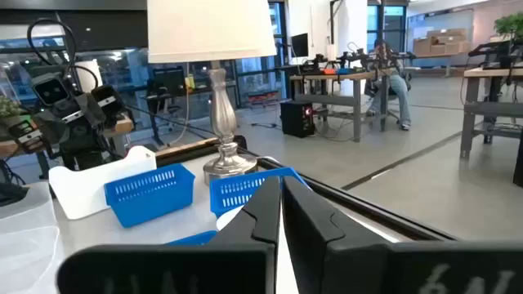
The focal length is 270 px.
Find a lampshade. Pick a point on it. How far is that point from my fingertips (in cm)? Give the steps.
Where the fingertips would meet: pixel (286, 192), depth ≈ 10.9 cm
Lampshade: pixel (202, 29), depth ≈ 43.8 cm
Ahead = object depth - fingertip depth = 43.8 - 10.9 = 32.9 cm
Right of the fingertips ≈ -10.6 cm
Down from the fingertips ≈ -21.3 cm
Straight-line distance = sqrt(ahead^2 + right^2 + down^2) = sqrt(32.9^2 + (-10.6)^2 + (-21.3)^2) = 40.6 cm
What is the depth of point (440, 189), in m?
2.265
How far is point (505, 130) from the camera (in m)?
2.691
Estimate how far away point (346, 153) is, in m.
3.245
